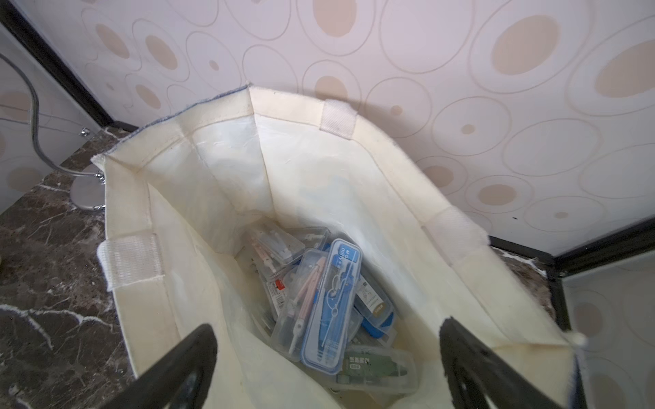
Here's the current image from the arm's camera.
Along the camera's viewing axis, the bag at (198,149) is 26.2 cm out.
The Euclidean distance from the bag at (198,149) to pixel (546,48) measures 40.2 cm.
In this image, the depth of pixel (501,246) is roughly 49.6 cm.
